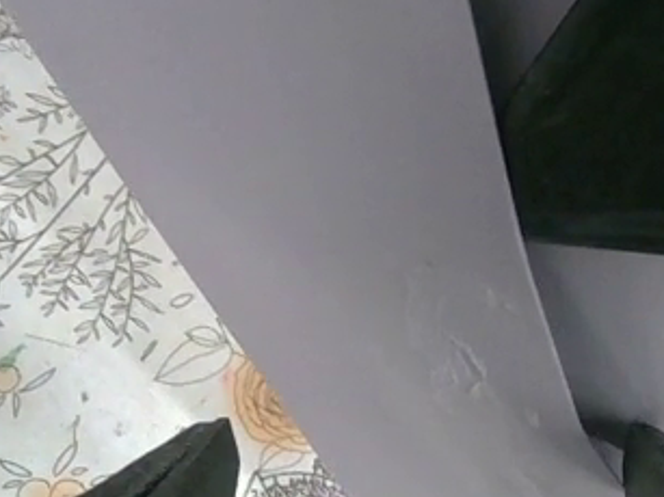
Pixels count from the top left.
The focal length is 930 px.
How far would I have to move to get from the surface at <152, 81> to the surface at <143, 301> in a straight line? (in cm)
approximately 16.4 centimeters
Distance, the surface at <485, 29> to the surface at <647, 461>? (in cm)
approximately 6.5 centimeters
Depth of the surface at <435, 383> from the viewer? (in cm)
approximately 15.5 centimeters
